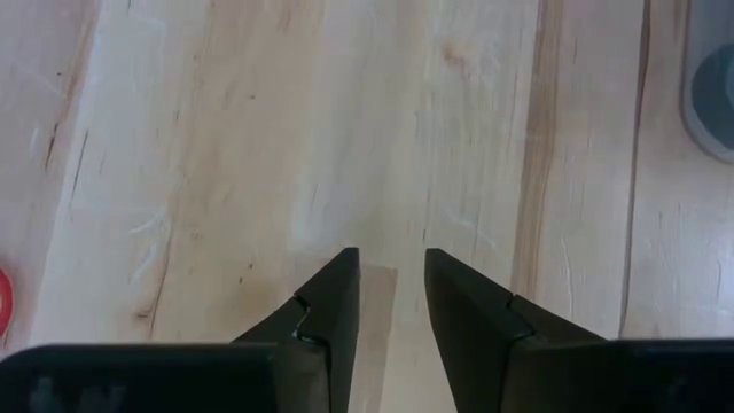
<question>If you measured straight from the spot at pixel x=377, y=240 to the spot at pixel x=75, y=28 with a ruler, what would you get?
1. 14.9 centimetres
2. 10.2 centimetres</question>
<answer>1. 14.9 centimetres</answer>
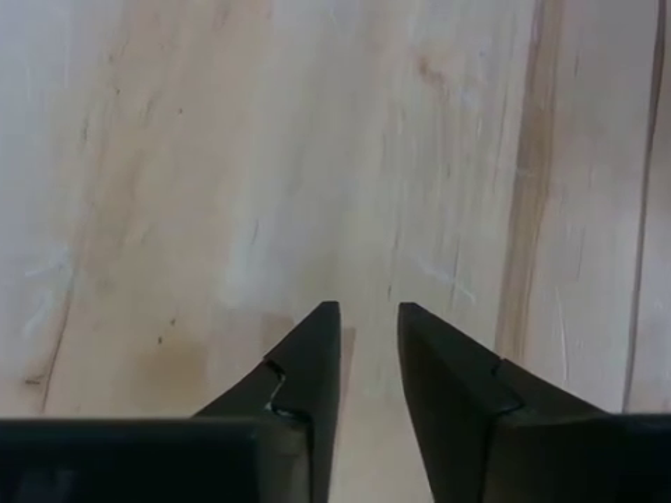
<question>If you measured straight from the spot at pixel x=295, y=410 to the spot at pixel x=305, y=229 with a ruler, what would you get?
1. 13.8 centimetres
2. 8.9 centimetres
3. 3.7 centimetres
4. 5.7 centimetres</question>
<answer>2. 8.9 centimetres</answer>
